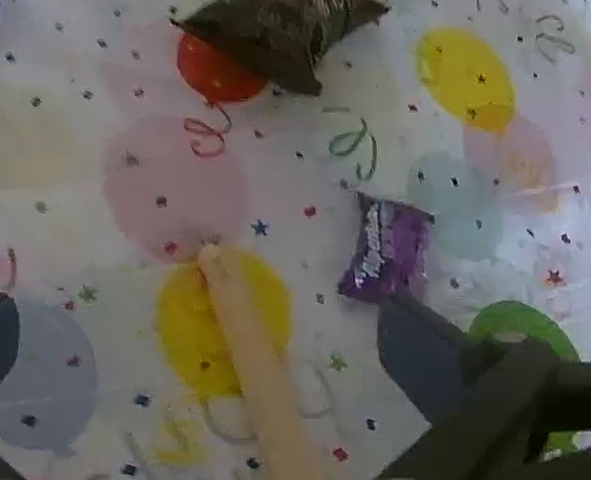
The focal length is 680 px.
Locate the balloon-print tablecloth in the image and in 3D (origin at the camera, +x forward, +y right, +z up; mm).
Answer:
(55, 162), at (206, -76, 24)

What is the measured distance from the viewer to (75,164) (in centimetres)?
20.8

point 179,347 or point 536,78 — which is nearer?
point 179,347

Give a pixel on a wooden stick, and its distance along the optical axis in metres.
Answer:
(259, 370), 0.190 metres

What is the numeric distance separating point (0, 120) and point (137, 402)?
0.104m

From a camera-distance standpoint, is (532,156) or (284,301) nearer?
(284,301)

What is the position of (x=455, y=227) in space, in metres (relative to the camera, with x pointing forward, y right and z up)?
(0.227, 0.054, 0.003)

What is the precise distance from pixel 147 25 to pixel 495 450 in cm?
20.7

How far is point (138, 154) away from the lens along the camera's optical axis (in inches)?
8.41

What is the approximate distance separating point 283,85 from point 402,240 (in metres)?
0.069

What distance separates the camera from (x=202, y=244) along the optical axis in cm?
20.5

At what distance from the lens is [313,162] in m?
0.225

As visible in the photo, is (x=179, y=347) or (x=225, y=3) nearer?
(x=179, y=347)

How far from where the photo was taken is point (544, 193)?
0.790 ft

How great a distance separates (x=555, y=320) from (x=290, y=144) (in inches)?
4.29

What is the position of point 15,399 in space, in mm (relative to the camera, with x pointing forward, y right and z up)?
(173, -75, -46)

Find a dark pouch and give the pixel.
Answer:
[284, 17]

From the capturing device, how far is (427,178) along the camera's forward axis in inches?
9.18

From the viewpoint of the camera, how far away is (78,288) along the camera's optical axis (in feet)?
0.626

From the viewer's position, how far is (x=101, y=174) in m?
0.208
